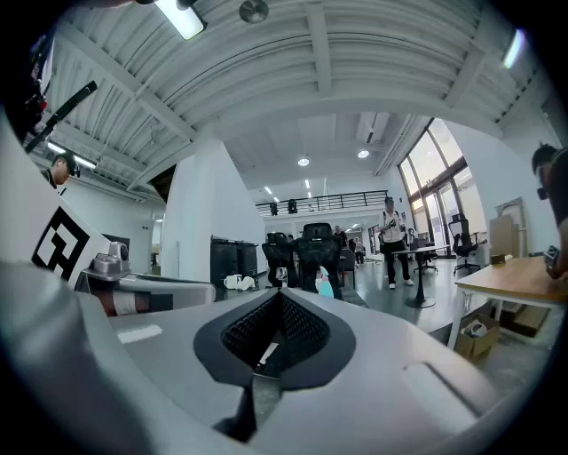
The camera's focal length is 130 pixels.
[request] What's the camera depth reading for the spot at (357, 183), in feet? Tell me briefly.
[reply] Roughly 19.6 ft from the viewpoint.
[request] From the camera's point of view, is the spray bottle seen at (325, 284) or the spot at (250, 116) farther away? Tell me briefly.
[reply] I think the spot at (250, 116).
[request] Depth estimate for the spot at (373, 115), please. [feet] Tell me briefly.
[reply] It's 10.1 ft away.
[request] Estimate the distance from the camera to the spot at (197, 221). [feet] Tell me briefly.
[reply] Roughly 4.0 ft.
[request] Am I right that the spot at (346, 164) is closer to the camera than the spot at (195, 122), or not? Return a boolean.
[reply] False
